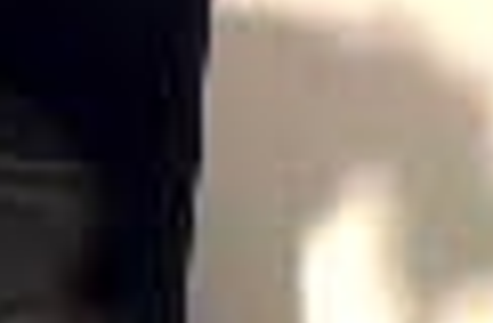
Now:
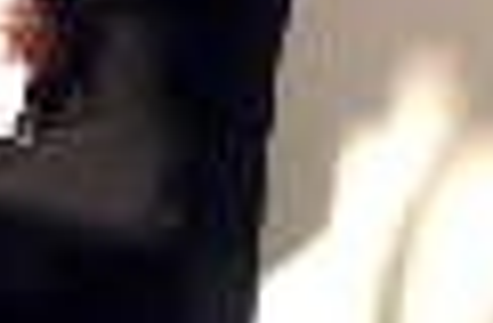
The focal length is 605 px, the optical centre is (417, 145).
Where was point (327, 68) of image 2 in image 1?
[277, 215]
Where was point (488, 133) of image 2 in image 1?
[467, 246]
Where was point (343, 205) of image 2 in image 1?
out of view
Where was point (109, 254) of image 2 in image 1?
out of view
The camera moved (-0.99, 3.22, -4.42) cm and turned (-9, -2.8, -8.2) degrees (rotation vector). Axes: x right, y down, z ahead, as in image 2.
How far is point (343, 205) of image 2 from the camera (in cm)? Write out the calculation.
Match in image 1: out of view, so can't triangulate
Estimated depth ≈ 50.0 cm
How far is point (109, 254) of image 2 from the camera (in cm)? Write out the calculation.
Match in image 1: out of view, so can't triangulate
Estimated depth ≈ 40.4 cm
